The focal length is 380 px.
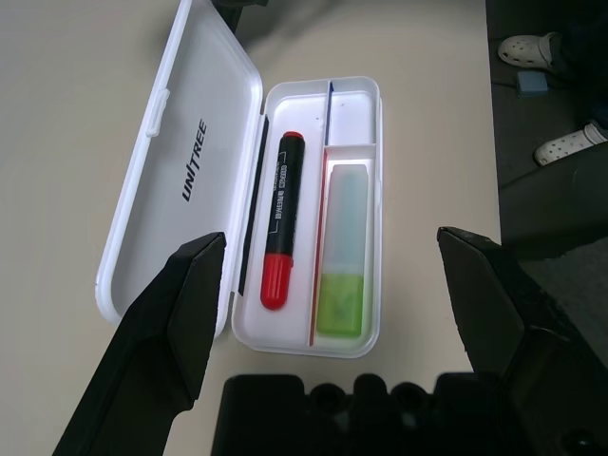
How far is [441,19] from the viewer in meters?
0.303

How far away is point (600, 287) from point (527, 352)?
997mm

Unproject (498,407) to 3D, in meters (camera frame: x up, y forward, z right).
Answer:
(-0.029, 0.060, 0.032)

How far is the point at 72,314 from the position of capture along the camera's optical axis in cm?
25.3

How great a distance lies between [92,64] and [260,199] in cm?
24.0

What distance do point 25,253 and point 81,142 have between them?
0.101 metres

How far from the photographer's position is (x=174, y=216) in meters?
0.196

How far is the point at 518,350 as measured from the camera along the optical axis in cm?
7.8

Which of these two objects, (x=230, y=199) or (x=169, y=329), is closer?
(x=169, y=329)

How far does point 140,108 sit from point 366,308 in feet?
0.828

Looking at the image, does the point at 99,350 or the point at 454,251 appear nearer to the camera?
the point at 454,251

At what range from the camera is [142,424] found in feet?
0.247

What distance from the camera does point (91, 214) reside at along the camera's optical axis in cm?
28.4

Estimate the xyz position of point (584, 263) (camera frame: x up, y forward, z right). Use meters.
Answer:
(-0.083, 0.866, 0.662)

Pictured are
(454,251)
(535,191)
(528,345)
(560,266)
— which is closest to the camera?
(528,345)

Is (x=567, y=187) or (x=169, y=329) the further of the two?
(x=567, y=187)

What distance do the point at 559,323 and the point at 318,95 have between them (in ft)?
0.831

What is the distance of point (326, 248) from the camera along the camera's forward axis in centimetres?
23.8

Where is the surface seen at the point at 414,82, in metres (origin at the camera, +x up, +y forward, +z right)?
(0.111, 0.283, 0.086)

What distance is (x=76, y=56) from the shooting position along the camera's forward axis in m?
0.365

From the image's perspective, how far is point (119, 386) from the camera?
0.068 meters

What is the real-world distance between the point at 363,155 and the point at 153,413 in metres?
0.217

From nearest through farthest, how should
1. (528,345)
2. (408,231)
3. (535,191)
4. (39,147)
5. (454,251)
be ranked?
(528,345) → (454,251) → (408,231) → (39,147) → (535,191)
